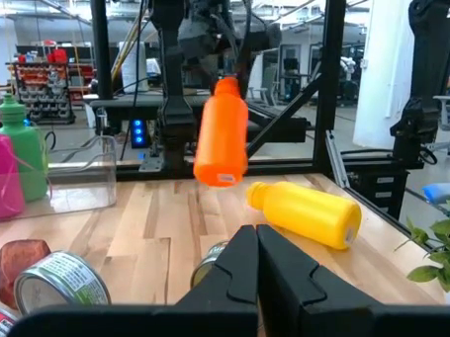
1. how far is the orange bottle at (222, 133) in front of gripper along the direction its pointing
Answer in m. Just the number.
0.368
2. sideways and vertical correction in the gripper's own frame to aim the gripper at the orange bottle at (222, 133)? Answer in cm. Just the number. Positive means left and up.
(+1.9, -4.0)
